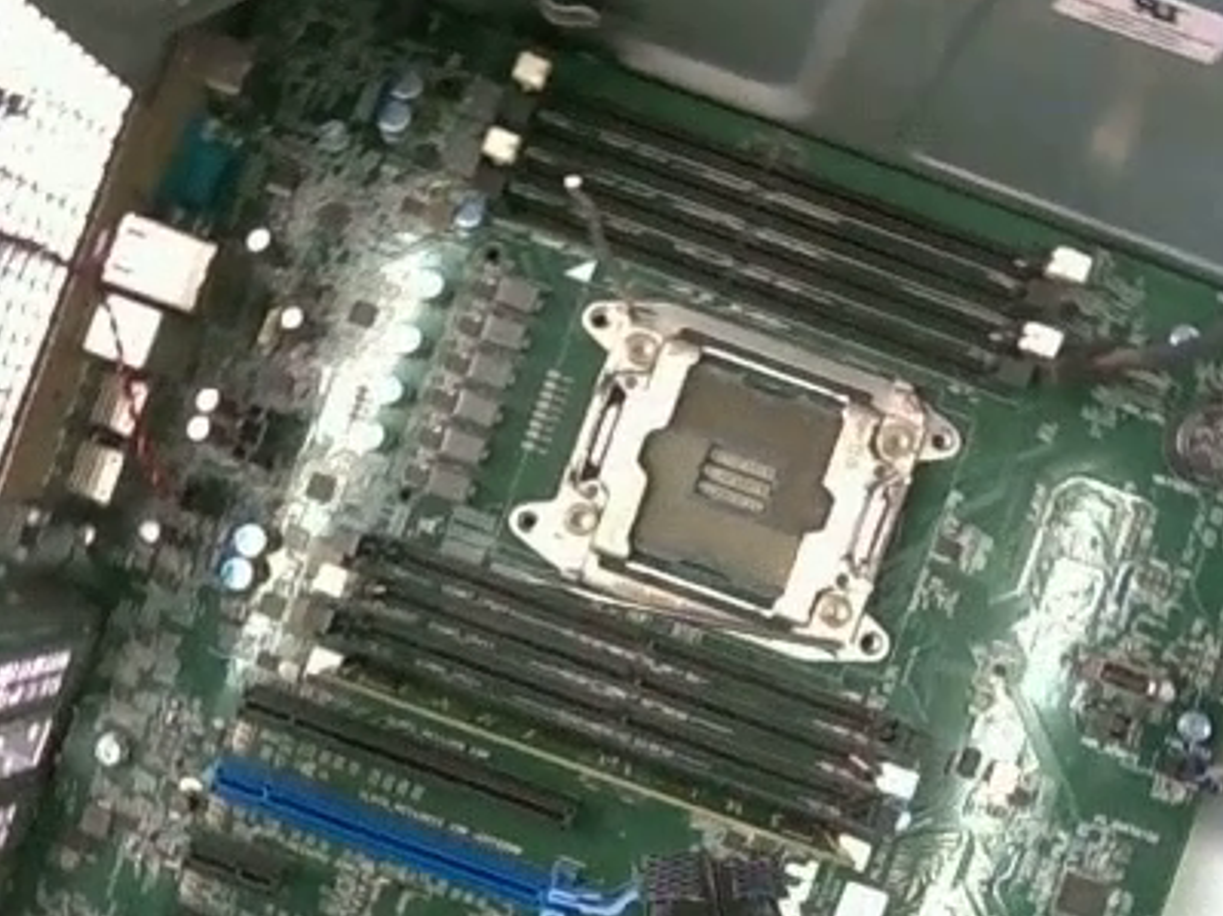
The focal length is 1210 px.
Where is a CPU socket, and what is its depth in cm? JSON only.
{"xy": [734, 485], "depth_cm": 31.2}
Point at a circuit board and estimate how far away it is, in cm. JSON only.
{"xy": [375, 761], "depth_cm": 30.7}
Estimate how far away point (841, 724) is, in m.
0.308
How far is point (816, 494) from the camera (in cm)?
31.0
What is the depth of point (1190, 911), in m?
0.326
